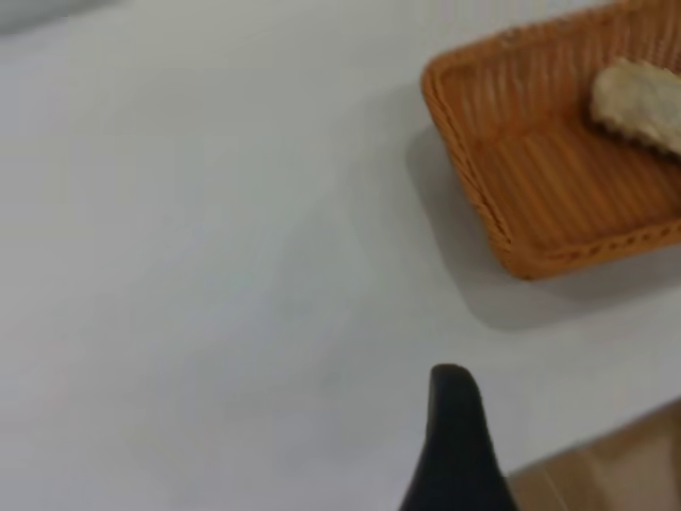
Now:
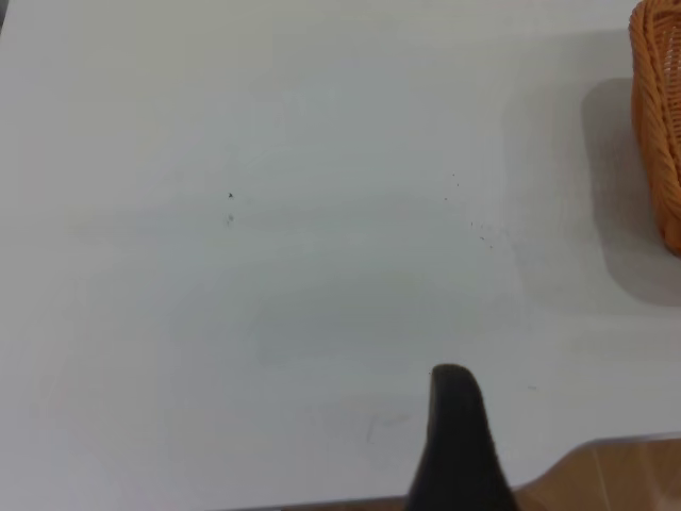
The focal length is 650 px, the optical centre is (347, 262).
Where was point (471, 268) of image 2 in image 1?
[348, 346]
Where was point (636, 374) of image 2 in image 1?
[518, 404]
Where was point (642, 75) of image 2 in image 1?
[443, 135]
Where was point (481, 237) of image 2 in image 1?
[349, 312]
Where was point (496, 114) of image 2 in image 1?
[331, 187]
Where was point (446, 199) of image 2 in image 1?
[307, 284]
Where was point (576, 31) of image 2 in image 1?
[381, 88]
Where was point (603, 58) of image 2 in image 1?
[412, 108]
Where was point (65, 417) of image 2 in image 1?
out of view
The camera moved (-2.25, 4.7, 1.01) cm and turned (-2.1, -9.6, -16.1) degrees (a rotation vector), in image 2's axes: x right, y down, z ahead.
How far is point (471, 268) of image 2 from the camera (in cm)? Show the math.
Same point in image 1: (348, 346)
Lens distortion: small
With the camera's turn undone = (348, 346) rotated by (2.1, 9.6, 16.1) degrees = (436, 335)
Shift in y = 335 - 268 = 67 px
Pixels from centre = 335 - 262 = 73 px
Depth = (focal length * move down - pixels from centre * move ahead) / shift = (650 * 4.7 - 73 * 1.01) / 67 = (3055 - 73.73) / 67 = 2981.27 / 67 = 44.5 cm
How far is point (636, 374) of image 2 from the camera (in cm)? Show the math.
Same point in image 1: (518, 404)
Lens distortion: small
With the camera's turn undone = (518, 404) rotated by (2.1, 9.6, 16.1) degrees = (591, 446)
Shift in y = 446 - 374 = 72 px
Pixels from centre = 446 - 262 = 184 px
Depth = (focal length * move down - pixels from centre * move ahead) / shift = (650 * 4.7 - 184 * 1.01) / 72 = (3055 - 185.84) / 72 = 2869.16 / 72 = 39.8 cm
